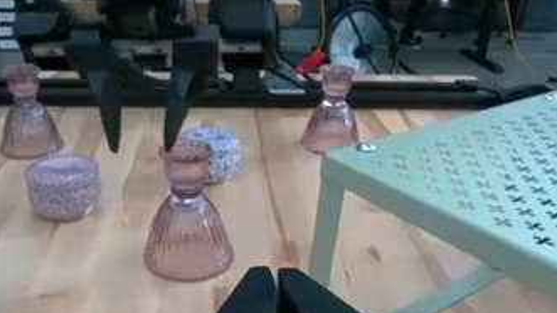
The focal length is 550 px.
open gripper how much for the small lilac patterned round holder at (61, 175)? About 6.0 centimeters.
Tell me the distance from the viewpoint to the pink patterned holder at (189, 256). About 40.3 centimeters.
